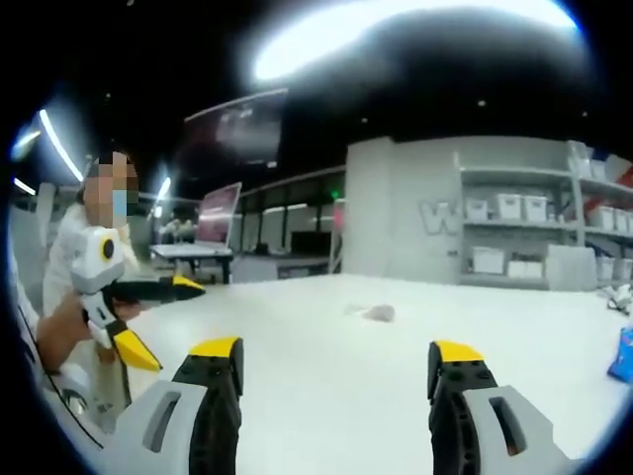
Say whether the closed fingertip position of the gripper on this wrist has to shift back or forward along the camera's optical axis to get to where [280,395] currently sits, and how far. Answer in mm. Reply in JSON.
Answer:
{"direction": "forward", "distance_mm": 60}

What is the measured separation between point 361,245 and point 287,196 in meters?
2.379

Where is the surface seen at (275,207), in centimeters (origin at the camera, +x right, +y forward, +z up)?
(-128.7, 466.9, 88.6)

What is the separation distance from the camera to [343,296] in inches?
28.07

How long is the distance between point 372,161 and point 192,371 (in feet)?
10.485

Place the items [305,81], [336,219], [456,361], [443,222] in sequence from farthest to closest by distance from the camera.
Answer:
[336,219]
[443,222]
[305,81]
[456,361]

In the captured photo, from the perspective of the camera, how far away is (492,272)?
1840 millimetres

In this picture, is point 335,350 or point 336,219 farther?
point 336,219

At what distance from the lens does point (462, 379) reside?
0.059m

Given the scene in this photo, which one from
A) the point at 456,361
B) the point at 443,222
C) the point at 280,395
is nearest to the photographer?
the point at 456,361

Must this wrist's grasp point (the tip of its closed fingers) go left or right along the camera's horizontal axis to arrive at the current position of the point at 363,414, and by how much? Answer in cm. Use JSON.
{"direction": "right", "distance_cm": 2.2}

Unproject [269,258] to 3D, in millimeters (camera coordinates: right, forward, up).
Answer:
(-730, 2407, -155)

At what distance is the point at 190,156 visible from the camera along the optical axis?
0.711 metres

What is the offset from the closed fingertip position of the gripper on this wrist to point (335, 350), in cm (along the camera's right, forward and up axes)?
(-0.4, 18.6, -11.7)

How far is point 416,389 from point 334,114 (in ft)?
10.602

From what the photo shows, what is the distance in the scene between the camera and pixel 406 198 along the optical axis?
284.4 cm

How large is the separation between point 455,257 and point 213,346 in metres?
2.909

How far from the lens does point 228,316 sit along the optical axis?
0.411 metres

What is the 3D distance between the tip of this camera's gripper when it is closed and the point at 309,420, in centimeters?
12.3

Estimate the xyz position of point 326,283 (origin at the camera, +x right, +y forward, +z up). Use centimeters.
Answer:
(-2.0, 94.2, -17.2)

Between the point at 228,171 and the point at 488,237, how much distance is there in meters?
2.847

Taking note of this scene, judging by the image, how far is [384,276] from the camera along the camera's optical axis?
9.050 feet

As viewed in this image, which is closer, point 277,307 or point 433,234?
point 277,307

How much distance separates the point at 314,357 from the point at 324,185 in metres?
3.968

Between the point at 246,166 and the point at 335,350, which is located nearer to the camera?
the point at 335,350

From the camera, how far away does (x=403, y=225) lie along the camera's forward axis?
2867mm

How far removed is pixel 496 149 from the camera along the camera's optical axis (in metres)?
2.057
